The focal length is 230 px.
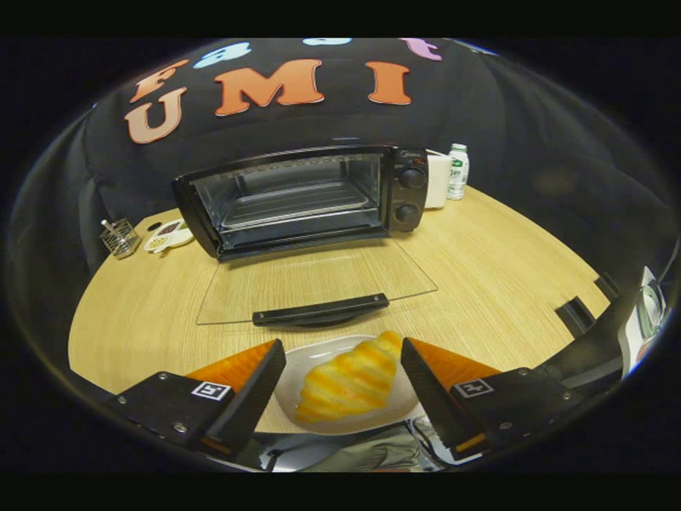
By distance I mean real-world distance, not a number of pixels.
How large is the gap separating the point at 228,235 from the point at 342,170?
335 millimetres

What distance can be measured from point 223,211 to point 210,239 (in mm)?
89

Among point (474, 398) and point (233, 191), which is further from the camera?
point (233, 191)

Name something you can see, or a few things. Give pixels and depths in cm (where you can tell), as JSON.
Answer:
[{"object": "bottle", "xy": [457, 171], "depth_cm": 55.0}, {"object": "white plate", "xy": [308, 364]}, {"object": "wooden table", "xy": [493, 284], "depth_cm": 32.2}, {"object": "small wire basket", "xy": [120, 236]}, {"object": "croissant", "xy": [347, 382], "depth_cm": 18.2}, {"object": "toaster oven", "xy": [302, 200]}]

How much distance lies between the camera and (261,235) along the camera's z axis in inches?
15.41

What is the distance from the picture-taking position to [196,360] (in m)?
0.234

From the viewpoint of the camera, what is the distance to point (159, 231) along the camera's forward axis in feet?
1.760

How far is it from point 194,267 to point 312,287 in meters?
0.256

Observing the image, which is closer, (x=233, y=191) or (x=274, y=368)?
(x=274, y=368)

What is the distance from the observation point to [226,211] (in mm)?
422

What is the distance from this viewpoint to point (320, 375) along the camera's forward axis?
0.630 feet

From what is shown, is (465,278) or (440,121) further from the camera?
(440,121)

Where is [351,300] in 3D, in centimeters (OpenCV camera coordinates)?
(1.2, 5.7, 25.3)

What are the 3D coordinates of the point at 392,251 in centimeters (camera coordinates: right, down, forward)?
(9.1, -0.8, 40.1)

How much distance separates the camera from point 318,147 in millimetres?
302

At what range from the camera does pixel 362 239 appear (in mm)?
400

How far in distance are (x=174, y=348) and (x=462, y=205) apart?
0.724 metres

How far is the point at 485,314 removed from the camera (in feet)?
0.904
